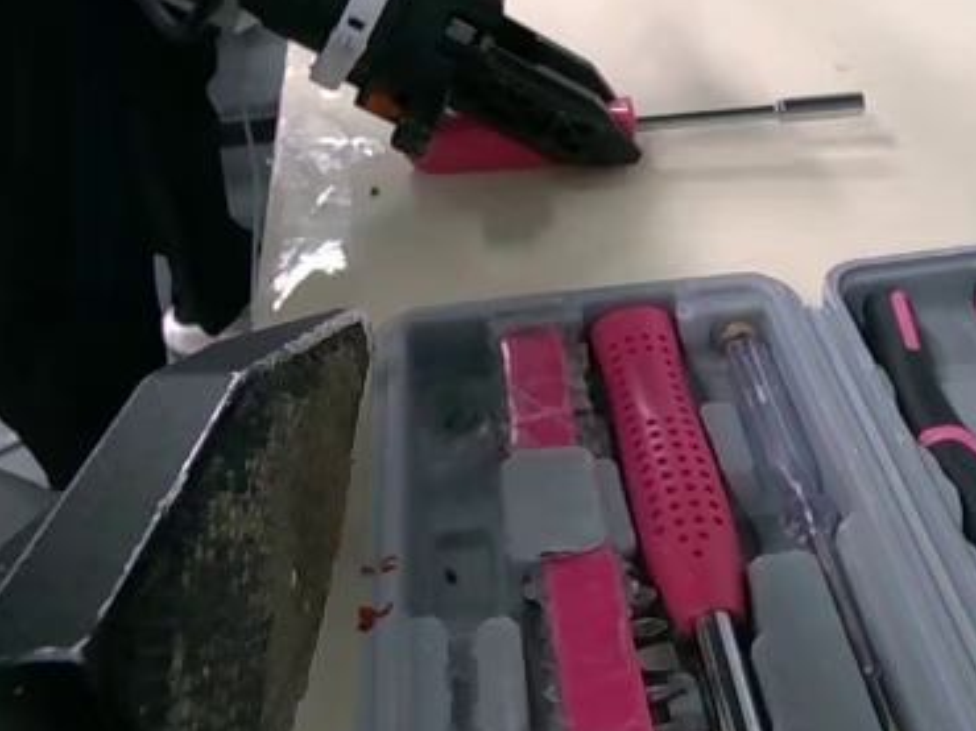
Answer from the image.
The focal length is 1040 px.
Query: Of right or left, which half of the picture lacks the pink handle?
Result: left
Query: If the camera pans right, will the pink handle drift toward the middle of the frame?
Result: yes
